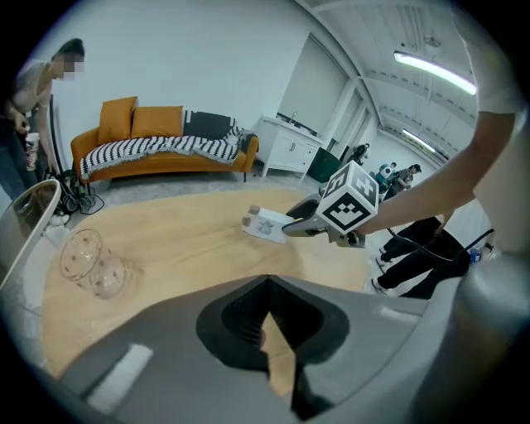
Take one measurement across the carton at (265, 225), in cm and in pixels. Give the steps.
Real size ≈ 7.3 cm
Opposite edges: (262, 237), (270, 210)
Size in pixels = √((270 - 262)² + (237 - 210)²) = 28 px
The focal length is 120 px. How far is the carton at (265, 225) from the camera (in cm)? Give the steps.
Depth = focal length · real size / size in pixels = 120 · 7.3 / 28 = 31.3 cm
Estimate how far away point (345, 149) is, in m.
3.430
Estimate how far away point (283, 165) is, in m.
1.846
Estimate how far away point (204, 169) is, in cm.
107.5
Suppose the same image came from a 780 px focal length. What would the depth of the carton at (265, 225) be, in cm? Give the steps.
Depth = focal length · real size / size in pixels = 780 · 7.3 / 28 = 203.4 cm
